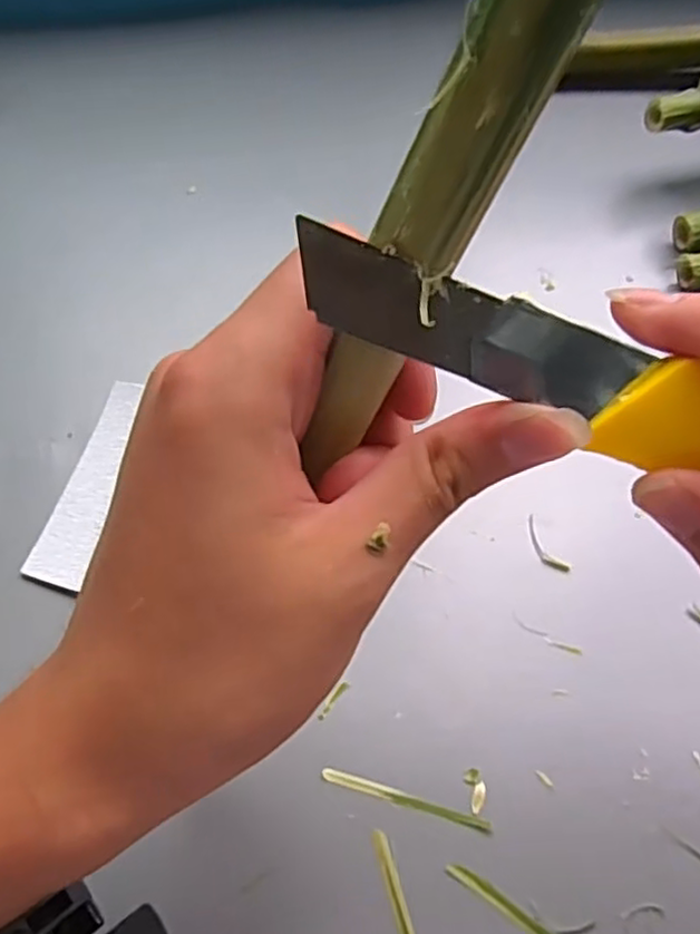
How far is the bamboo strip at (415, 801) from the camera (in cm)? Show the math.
Edges: (321, 772), (491, 827)
True size: about 6.1 cm
Size in the image = sqrt((491 - 321)^2 + (827 - 772)^2) = 179 px
Focal length: about 730 px
Distance from the camera = focal length * true size / size in the image = 730 * 6.1 / 179 = 24.9 cm
